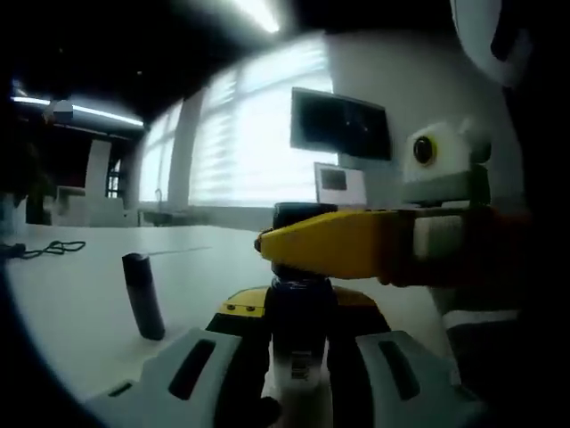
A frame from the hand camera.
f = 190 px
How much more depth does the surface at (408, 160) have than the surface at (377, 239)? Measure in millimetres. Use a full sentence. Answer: From the viewpoint, the surface at (408, 160) is farther than the surface at (377, 239) by approximately 80 mm.
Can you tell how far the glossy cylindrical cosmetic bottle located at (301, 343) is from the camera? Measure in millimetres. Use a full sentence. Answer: The z-distance from the camera to the glossy cylindrical cosmetic bottle located at (301, 343) is 88 mm.
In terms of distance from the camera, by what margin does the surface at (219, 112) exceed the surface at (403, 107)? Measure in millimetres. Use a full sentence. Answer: In this image, the surface at (219, 112) is behind the surface at (403, 107) by roughly 909 mm.
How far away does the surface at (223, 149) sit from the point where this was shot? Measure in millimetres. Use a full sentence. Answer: The range from the camera to the surface at (223, 149) is 1872 mm.
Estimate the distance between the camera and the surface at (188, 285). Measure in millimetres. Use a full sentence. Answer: The surface at (188, 285) sits 261 mm from the camera.
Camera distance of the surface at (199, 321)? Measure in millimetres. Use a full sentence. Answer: The camera depth at the surface at (199, 321) is 167 mm.
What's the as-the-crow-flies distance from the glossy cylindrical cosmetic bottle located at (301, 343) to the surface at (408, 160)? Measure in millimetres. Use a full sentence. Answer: In the real scene, the glossy cylindrical cosmetic bottle located at (301, 343) and the surface at (408, 160) are separated by 172 mm, point to point.
